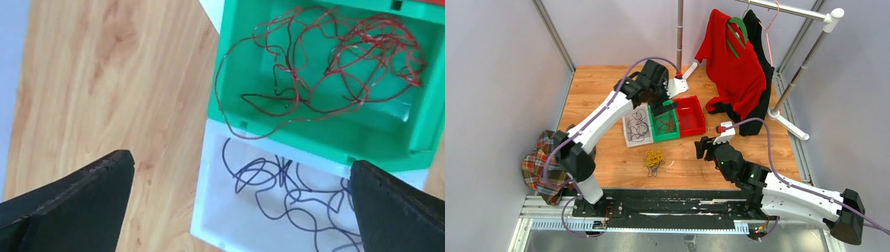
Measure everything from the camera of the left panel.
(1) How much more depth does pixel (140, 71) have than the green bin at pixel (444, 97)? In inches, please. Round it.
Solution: 7 inches
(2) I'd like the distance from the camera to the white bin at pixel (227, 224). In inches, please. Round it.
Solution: 14 inches
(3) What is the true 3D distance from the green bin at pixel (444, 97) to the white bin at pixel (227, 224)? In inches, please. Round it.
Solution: 9 inches
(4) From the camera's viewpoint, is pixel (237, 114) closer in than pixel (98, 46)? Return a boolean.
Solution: true
